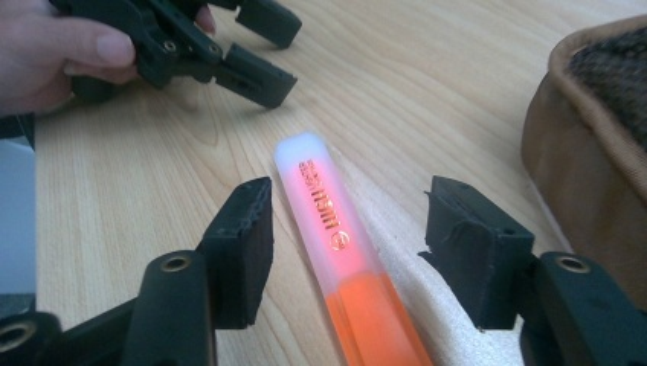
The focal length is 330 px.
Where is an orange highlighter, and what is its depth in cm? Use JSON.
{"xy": [344, 252], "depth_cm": 12.2}
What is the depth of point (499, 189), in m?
0.144
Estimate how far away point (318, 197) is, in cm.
13.9
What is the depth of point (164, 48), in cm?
14.7
